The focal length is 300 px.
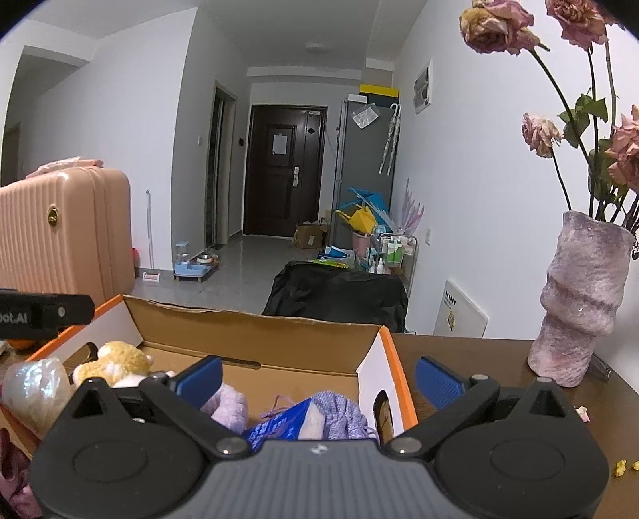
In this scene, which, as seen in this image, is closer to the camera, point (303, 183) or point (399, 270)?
point (399, 270)

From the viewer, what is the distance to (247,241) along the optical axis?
13.788 ft

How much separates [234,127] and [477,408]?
4.22 meters

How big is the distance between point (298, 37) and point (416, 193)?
249.8cm

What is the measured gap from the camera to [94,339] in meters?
0.25

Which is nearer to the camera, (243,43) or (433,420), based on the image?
(433,420)

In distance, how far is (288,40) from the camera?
259.7 cm

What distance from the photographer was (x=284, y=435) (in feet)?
0.55

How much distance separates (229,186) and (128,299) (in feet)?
12.16

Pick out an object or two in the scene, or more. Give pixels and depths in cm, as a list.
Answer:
- purple knitted pouch (340,411): 22.8 cm
- plush toy (120,359): 22.4 cm
- blue patterned pack (288,419): 18.6 cm

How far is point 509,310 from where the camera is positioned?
0.80 meters

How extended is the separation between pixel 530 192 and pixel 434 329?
83.2 centimetres

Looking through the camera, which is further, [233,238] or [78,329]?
[233,238]

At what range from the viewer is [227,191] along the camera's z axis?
140.61 inches

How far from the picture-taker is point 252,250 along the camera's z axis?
149.89 inches

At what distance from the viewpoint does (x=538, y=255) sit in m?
0.66

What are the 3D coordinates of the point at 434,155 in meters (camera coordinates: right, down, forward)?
(0.673, -0.782, 1.542)

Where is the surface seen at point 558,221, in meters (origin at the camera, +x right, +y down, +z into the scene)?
(0.614, -0.171, 0.569)
